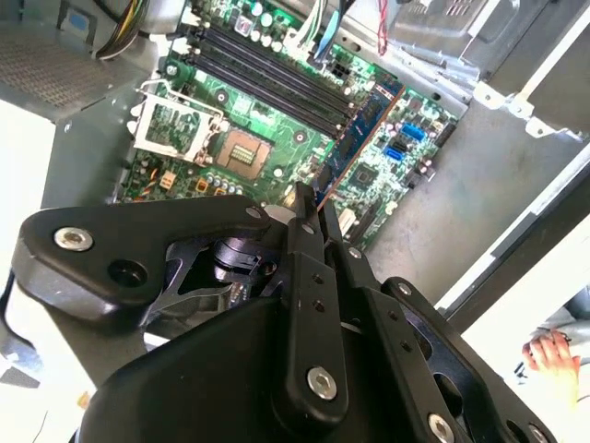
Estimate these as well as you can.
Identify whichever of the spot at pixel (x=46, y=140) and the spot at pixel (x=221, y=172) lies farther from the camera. The spot at pixel (x=221, y=172).
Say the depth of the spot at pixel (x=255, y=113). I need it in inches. 12.1 in.
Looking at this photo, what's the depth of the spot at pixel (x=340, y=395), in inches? 2.5 in.
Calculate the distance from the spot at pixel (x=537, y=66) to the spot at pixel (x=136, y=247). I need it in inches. 7.9 in.
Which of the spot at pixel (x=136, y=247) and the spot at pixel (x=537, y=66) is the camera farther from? The spot at pixel (x=537, y=66).
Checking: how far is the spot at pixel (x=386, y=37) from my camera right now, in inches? 11.6 in.
